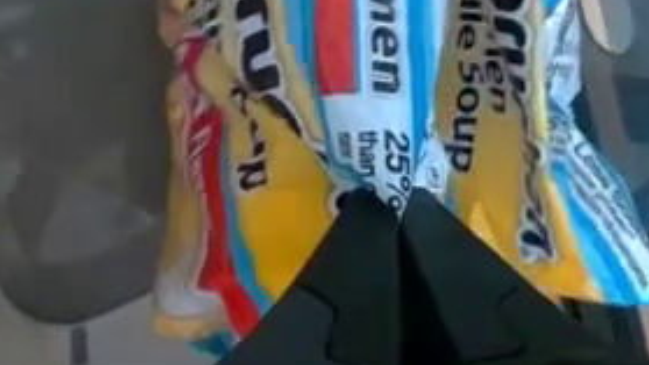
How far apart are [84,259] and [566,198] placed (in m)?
0.143

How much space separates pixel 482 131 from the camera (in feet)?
0.539

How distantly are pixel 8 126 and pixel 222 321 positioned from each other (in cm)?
9.9

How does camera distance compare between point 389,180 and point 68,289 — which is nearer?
point 389,180

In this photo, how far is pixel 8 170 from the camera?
0.216 meters

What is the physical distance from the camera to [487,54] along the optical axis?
0.510 ft

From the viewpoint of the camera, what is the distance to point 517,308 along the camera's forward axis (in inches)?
2.81

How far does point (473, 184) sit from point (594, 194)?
2.5 cm

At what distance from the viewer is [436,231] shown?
0.090m

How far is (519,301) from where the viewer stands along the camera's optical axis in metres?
0.072

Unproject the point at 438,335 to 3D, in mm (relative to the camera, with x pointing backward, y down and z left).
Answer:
(-74, 14, -11)

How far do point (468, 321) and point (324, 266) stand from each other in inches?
0.67

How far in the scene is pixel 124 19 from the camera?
0.218m

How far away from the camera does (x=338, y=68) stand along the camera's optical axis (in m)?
0.106

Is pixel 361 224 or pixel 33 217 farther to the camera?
pixel 33 217

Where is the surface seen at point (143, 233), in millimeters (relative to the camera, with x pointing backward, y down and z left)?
(-232, 15, 56)

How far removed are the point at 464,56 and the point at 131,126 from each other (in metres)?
0.109

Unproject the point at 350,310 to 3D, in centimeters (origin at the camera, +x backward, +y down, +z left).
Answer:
(-7.0, 1.1, -0.2)

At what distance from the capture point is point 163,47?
0.730 ft

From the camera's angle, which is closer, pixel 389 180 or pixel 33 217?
pixel 389 180

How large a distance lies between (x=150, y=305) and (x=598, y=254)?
13.7 cm
